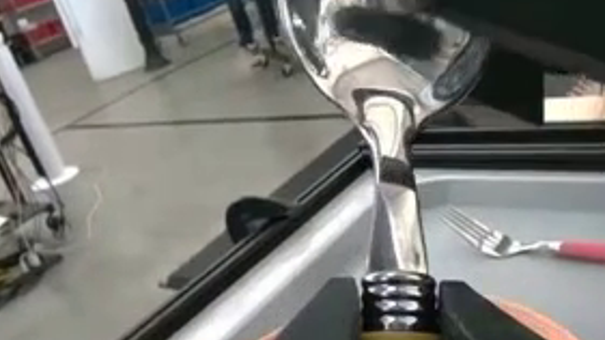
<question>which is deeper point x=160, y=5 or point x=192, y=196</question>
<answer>point x=160, y=5</answer>
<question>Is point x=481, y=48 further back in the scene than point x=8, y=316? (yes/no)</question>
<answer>no</answer>
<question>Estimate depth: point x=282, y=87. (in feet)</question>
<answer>15.8 ft</answer>
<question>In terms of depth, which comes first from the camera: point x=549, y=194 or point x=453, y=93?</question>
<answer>point x=453, y=93</answer>
